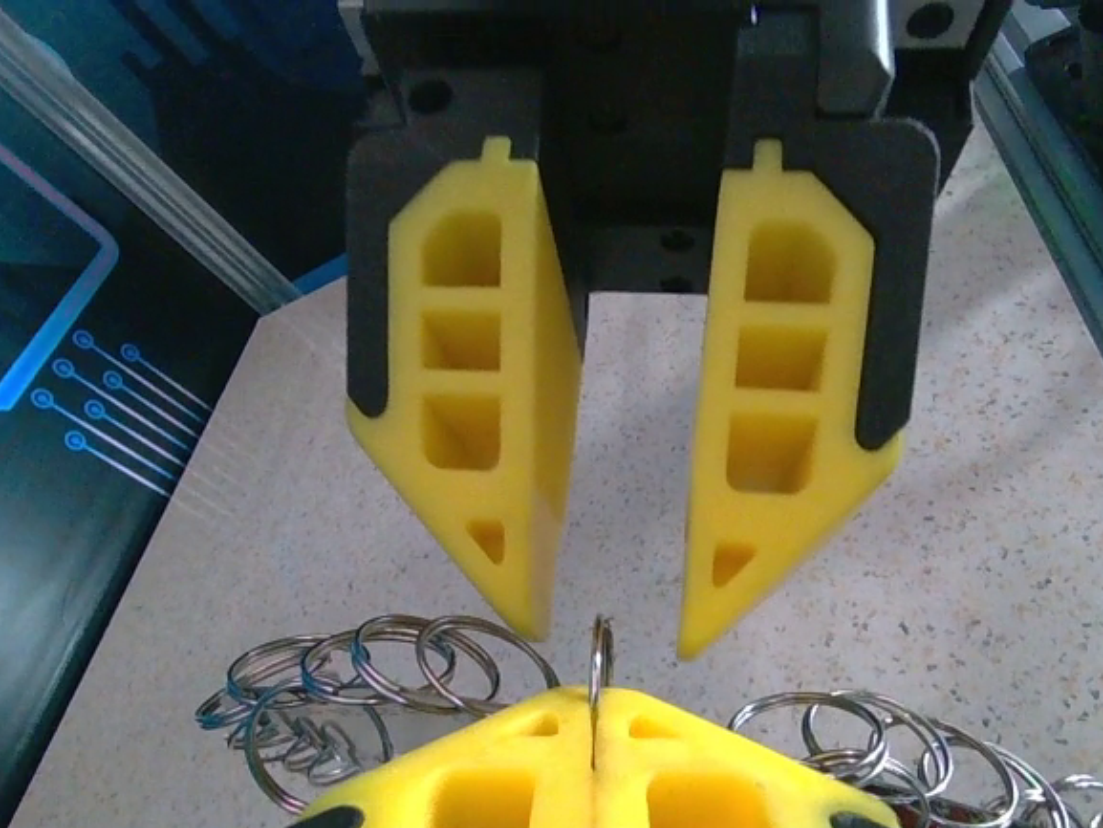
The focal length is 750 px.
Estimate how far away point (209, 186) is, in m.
0.776
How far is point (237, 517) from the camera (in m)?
0.597
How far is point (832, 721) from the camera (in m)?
0.276
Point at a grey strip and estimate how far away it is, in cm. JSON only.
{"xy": [21, 71], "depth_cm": 66.4}
